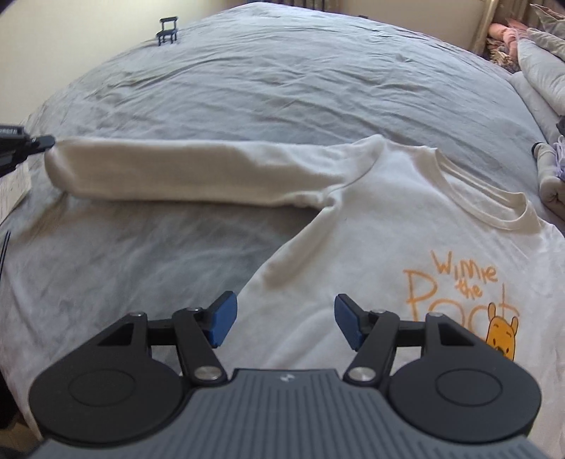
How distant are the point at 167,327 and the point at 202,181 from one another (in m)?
0.183

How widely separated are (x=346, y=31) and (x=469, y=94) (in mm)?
513

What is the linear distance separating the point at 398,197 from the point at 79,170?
0.347 m

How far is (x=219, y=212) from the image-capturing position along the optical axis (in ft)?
0.786

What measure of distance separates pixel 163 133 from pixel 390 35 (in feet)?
3.090

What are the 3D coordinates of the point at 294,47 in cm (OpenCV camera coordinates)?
(2.3, -48.0, 54.9)

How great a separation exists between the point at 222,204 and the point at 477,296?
0.253 metres

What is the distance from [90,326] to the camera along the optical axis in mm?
172

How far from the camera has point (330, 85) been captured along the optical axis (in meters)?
0.398

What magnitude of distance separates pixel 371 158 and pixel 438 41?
1141 millimetres

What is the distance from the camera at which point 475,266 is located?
19.9 centimetres

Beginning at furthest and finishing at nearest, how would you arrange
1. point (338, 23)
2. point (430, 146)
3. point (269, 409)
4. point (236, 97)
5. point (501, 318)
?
point (338, 23) → point (236, 97) → point (430, 146) → point (501, 318) → point (269, 409)

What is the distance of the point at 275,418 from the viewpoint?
1.70 inches

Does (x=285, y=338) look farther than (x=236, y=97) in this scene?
No

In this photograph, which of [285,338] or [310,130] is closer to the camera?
[285,338]

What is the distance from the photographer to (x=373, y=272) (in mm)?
201

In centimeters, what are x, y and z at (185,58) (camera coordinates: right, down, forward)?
(-26.1, -45.9, 53.7)

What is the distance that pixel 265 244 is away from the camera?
0.220m

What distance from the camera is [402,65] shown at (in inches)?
19.63

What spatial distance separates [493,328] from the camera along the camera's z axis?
16.2cm

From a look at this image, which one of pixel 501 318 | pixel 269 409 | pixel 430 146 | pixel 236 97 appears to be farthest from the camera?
pixel 236 97

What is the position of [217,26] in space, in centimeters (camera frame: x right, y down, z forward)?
(-27.9, -85.6, 80.0)

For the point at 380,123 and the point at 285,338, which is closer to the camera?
the point at 285,338
